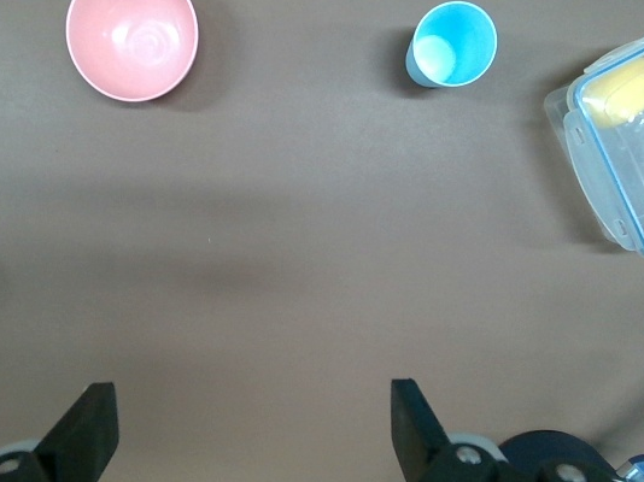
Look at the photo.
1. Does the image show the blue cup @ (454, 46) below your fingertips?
No.
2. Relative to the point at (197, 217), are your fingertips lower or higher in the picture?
In the picture, the fingertips appear lower than the point at (197, 217).
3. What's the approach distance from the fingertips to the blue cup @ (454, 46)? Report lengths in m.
Something like 0.349m.
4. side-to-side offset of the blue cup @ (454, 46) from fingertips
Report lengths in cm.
About 19.1cm right, I think.
